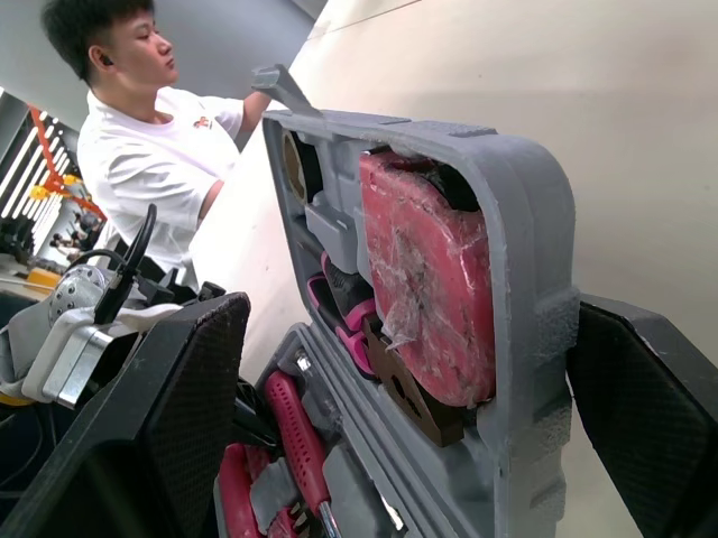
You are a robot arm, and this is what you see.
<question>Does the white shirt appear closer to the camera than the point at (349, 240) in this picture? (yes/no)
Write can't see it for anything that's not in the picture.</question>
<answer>No.</answer>
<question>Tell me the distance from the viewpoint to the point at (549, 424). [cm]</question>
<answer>About 8.6cm.</answer>
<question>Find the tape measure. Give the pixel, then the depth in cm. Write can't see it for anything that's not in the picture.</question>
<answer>(433, 281), 9.1cm</answer>
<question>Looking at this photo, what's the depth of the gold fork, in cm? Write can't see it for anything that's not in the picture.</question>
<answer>can't see it</answer>
